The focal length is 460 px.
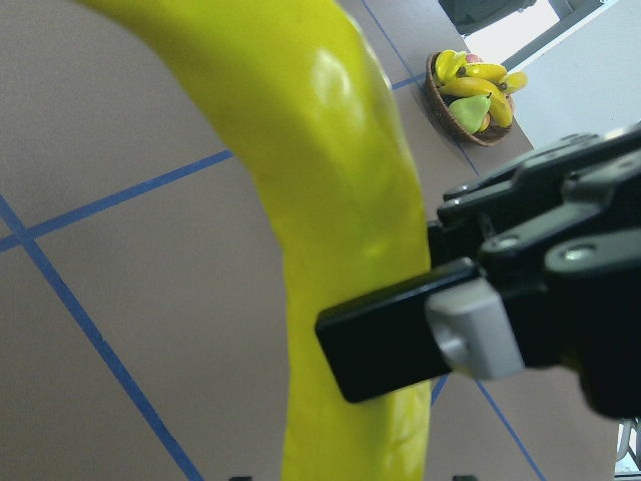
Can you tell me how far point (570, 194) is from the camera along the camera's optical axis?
109 millimetres

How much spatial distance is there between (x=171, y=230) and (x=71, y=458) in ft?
0.691

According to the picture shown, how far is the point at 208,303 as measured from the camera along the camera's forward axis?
0.452 m

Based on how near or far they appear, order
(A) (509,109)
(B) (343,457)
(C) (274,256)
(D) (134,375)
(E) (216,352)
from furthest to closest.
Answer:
(A) (509,109)
(C) (274,256)
(E) (216,352)
(D) (134,375)
(B) (343,457)

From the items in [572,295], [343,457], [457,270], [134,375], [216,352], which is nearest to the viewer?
[572,295]

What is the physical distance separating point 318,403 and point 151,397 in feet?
1.007

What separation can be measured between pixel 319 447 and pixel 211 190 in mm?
416

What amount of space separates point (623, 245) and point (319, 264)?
65mm

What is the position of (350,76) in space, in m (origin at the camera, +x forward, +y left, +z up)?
(0.108, -0.007, 0.039)

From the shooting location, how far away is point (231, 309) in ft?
1.525

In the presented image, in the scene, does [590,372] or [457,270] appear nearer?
[590,372]

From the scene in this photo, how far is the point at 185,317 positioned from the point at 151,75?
0.276 metres

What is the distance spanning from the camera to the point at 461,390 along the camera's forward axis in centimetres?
64.6

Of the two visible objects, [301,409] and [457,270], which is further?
[301,409]

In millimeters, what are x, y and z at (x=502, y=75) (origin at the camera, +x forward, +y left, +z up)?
(960, -376, 345)

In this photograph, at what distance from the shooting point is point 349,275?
11.6 centimetres

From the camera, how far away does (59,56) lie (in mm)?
453

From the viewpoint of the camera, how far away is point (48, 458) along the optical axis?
0.324 m

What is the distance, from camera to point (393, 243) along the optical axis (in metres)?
0.118

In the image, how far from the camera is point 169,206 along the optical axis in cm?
46.6

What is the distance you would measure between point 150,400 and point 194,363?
5.0cm

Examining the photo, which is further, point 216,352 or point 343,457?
point 216,352

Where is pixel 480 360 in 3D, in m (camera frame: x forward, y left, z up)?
(0.088, -0.030, -0.022)
